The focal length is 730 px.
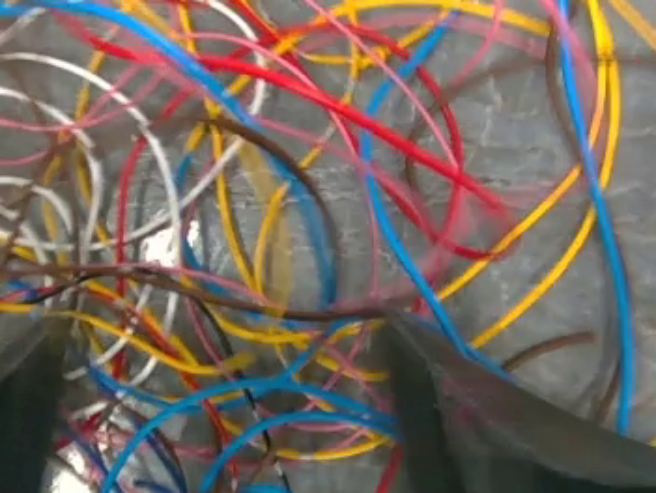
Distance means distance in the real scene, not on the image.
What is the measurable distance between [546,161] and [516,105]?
15 millimetres

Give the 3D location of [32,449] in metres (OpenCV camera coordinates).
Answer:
(-0.046, 0.032, 0.111)

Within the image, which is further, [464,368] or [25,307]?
[25,307]

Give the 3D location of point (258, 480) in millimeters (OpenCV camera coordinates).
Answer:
(-17, 55, 174)

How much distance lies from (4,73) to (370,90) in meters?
0.098

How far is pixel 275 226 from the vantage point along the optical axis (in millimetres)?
182

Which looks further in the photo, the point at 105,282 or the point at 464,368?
the point at 105,282

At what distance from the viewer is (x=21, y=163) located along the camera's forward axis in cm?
18.3

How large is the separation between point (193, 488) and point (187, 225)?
64 mm

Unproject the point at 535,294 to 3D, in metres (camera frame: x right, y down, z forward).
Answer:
(0.048, 0.011, 0.179)

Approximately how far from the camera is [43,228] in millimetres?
181

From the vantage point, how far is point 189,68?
0.603ft

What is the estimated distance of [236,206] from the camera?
18.2 centimetres

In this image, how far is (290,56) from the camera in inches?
7.25

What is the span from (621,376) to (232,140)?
0.351ft

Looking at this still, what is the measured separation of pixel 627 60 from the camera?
0.597 ft

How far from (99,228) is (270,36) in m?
0.066

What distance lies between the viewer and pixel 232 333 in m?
0.177

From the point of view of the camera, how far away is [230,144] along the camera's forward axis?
183 mm
